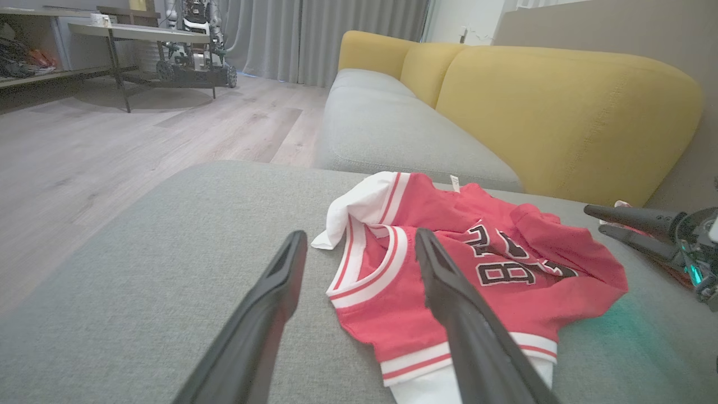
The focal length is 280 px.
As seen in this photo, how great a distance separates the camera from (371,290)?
232 millimetres

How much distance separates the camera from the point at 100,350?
0.599 feet

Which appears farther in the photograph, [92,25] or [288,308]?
[92,25]

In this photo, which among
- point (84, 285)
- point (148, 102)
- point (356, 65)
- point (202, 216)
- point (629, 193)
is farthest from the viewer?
point (356, 65)

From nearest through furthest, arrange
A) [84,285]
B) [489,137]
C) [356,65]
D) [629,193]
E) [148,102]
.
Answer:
[84,285] < [629,193] < [489,137] < [148,102] < [356,65]

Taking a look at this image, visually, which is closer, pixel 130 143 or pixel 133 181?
pixel 133 181

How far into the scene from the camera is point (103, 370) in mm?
173

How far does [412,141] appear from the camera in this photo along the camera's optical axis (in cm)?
74.2

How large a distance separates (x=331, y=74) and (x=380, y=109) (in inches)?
103.59

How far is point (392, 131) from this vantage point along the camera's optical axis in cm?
79.1

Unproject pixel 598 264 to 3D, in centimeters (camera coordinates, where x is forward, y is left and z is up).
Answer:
(27.9, -25.7, -7.3)

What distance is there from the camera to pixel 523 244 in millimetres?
316

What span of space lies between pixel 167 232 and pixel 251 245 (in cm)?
9.7

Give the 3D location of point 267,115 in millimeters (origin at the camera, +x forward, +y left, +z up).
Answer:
(1968, 635, 571)

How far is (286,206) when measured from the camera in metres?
0.357

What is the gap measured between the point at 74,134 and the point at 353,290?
1.718 m

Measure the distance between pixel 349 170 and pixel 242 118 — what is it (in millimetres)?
1439

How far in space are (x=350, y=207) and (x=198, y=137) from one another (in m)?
1.453

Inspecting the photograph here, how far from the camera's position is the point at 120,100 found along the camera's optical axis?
1.750 meters

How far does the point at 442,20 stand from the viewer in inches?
96.49

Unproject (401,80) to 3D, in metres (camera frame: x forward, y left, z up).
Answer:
(2.424, -0.409, 1.015)

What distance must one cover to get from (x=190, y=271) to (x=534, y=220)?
0.362 metres

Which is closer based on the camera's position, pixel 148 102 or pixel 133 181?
pixel 133 181
